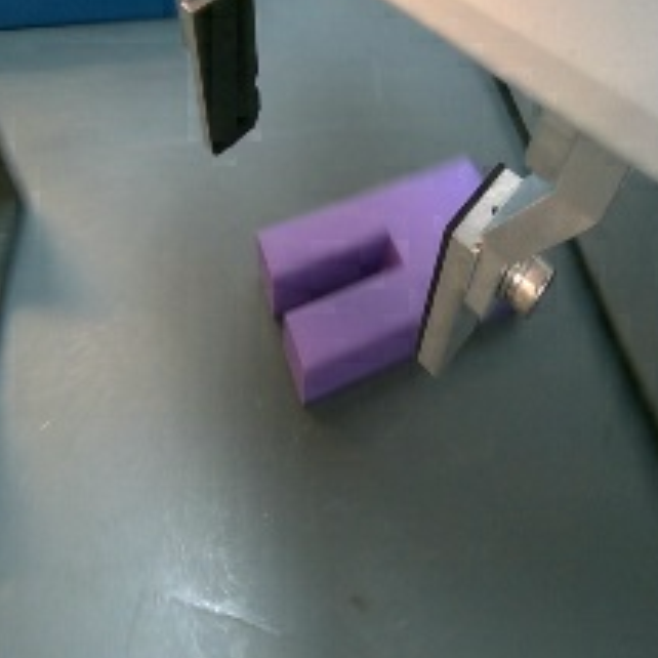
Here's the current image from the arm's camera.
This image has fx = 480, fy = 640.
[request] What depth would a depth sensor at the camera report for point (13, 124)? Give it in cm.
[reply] 23.9
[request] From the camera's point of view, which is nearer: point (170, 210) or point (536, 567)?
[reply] point (536, 567)
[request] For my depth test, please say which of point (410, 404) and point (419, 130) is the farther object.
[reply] point (419, 130)
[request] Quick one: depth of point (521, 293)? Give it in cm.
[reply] 11.1
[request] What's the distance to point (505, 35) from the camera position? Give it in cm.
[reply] 6.8
